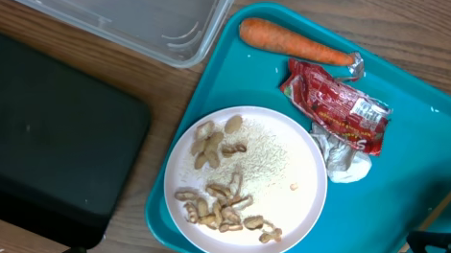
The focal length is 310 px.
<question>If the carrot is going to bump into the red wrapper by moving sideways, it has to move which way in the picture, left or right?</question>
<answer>Right</answer>
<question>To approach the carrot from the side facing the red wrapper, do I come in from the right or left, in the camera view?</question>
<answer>Right</answer>
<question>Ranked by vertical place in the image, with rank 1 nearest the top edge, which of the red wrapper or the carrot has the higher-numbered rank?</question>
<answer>The red wrapper</answer>
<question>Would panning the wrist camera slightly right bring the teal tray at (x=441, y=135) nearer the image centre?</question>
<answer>Yes</answer>
